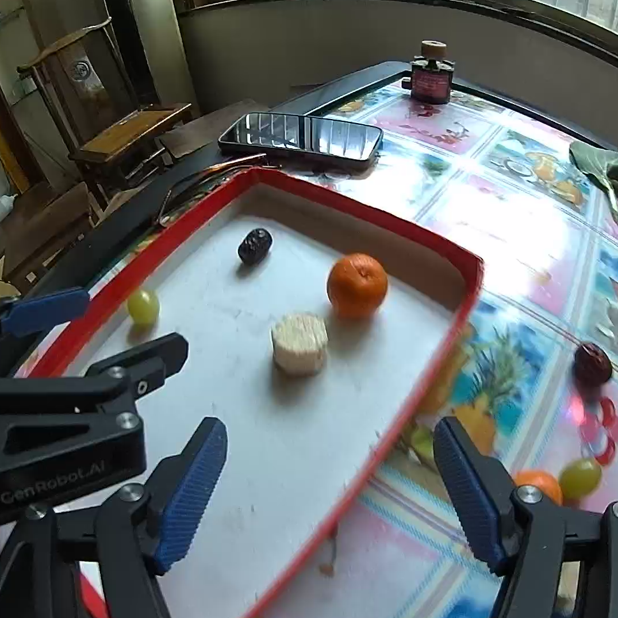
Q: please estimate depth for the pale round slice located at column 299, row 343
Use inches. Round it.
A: 7 inches from the camera.
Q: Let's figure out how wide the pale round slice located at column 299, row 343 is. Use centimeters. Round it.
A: It's about 3 centimeters across.
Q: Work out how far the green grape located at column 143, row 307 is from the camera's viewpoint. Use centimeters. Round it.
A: Estimated at 21 centimeters.
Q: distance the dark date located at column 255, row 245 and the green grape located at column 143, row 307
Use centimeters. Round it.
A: About 9 centimeters.
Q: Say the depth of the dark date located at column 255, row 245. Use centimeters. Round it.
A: Close to 23 centimeters.
